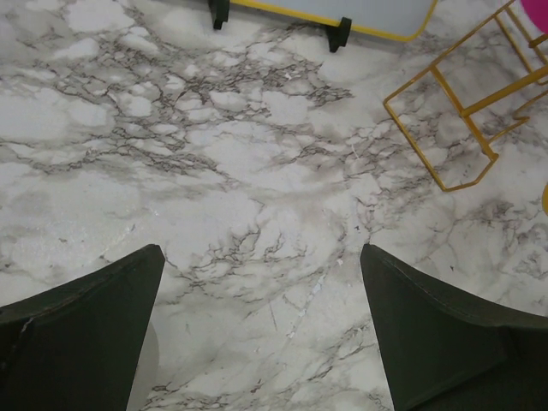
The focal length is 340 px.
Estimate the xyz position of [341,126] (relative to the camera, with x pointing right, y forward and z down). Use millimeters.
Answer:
(79, 411, -102)

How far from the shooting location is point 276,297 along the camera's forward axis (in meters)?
0.341

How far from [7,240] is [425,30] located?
1.916 ft

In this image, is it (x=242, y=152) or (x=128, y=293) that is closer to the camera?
(x=128, y=293)

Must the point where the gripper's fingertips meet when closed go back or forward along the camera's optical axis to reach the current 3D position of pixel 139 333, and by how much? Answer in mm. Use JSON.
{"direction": "back", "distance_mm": 24}

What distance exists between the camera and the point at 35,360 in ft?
0.232

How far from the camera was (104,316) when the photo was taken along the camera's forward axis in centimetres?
9.9

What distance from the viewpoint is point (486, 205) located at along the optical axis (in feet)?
1.591

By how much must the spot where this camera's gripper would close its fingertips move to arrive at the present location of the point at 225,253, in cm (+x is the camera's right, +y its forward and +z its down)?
(-4.3, 18.0, 2.4)

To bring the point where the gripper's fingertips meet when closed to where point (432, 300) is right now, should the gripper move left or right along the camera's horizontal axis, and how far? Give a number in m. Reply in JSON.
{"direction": "right", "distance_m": 0.046}

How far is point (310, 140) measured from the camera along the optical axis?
15.34 inches

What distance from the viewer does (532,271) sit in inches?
19.60

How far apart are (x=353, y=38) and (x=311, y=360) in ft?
1.318

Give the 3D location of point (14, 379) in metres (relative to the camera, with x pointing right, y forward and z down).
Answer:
(-0.052, 0.066, 0.034)

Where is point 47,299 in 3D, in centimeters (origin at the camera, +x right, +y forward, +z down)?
(-6.0, 8.6, 2.3)

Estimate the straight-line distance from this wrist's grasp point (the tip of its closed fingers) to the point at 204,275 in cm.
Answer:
18.5

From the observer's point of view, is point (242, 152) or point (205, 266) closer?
point (205, 266)

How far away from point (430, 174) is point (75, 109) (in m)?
0.421

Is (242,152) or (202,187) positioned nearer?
(202,187)

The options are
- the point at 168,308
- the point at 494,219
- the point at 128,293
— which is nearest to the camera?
the point at 128,293

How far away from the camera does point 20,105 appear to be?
285 mm

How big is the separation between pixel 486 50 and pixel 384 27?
0.255 meters

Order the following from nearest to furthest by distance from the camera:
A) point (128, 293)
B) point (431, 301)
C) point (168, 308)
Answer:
point (431, 301), point (128, 293), point (168, 308)

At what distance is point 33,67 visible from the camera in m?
0.294

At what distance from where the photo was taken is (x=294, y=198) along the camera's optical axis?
369 millimetres

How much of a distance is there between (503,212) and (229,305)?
43.0 cm

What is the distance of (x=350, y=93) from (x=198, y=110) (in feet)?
0.648
